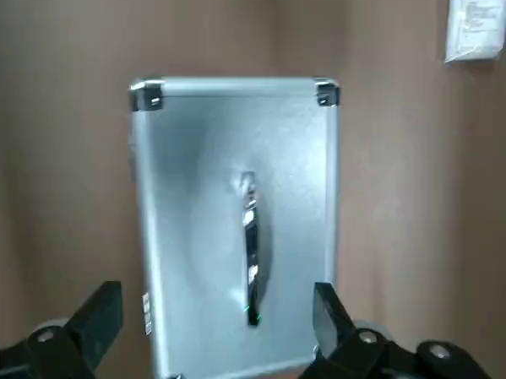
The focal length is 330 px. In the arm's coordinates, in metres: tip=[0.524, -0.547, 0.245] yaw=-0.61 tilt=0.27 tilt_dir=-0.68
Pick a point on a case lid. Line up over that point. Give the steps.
Case lid: at (202, 227)
Going straight down, the gripper lands at: (195, 233)
Offset right in the image ~ 0.006 m
Offset up in the image ~ 0.004 m
Image right, in the arm's axes = (cos(yaw), sin(yaw)) = (cos(-0.61), sin(-0.61)) = (0.820, -0.573)
Image up, in the arm's axes = (-sin(yaw), cos(yaw)) = (0.573, 0.820)
Move = offset right * image right + offset up * image up = 0.006 * (0.820, -0.573) + 0.004 * (0.573, 0.820) = (0.007, 0.000) m
New position = tip + move = (0.524, -0.547) + (0.007, 0.000) = (0.531, -0.547) m
Length of the move = sqrt(0.007**2 + 0.000**2) = 0.007 m
Already lined up (within 0.02 m)? 0.007 < 0.02, so yes
